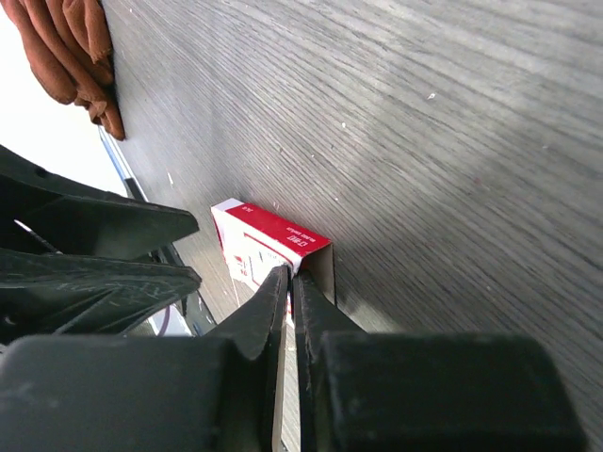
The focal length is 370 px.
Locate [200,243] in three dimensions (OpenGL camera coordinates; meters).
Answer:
(-0.078, -0.011, -0.302)

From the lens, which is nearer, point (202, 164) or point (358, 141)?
point (358, 141)

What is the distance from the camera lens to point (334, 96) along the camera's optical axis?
112 millimetres

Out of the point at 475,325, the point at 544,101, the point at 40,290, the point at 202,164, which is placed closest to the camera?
the point at 544,101

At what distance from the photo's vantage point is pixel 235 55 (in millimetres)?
156

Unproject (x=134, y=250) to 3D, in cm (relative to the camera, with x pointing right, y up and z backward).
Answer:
(-9.5, -1.2, -21.6)

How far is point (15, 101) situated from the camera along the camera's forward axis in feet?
1.79

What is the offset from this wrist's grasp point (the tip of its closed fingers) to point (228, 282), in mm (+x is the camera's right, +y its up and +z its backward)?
(-47, -19, -117)

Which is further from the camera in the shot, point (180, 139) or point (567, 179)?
point (180, 139)

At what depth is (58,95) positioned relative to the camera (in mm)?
363

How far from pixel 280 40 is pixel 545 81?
0.288 feet

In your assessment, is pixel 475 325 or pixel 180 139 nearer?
pixel 475 325

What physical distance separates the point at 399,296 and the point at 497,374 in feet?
0.28

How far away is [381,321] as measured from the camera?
127 millimetres

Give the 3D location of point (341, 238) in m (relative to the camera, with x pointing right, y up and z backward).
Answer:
(0.016, -0.003, -0.132)

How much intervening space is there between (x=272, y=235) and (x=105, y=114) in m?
0.38

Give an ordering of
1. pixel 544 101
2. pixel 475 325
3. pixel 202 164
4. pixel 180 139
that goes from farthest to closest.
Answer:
pixel 180 139 > pixel 202 164 > pixel 475 325 > pixel 544 101

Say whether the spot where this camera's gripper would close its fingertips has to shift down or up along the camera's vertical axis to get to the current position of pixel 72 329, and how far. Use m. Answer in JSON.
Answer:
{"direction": "down", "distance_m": 0.029}

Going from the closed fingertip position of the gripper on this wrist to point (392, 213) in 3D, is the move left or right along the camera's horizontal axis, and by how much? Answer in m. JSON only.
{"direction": "right", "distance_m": 0.030}

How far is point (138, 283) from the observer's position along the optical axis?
0.565 feet

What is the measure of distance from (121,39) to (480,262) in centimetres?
34.8

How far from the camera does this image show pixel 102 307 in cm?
17.4

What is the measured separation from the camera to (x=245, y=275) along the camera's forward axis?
0.19 m

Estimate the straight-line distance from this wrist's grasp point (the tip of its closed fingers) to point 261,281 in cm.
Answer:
2.6

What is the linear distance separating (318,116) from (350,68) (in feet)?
0.07

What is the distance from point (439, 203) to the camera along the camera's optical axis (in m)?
0.09

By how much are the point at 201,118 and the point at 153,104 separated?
106 millimetres
